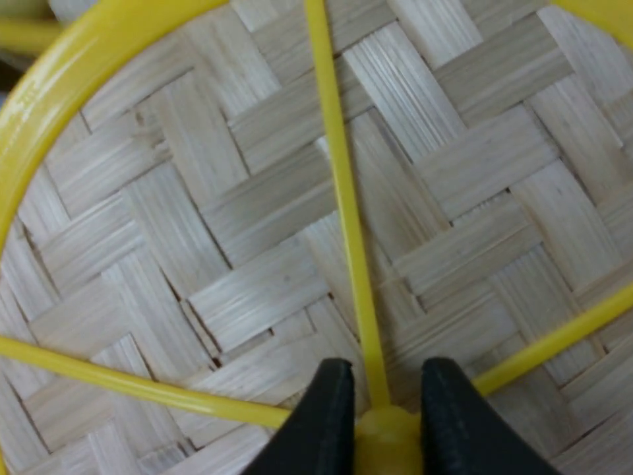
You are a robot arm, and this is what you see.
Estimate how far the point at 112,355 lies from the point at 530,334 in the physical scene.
Estimated: 92 mm.
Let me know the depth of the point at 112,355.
It's 140 mm away.
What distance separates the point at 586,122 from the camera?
Roughly 126 mm.
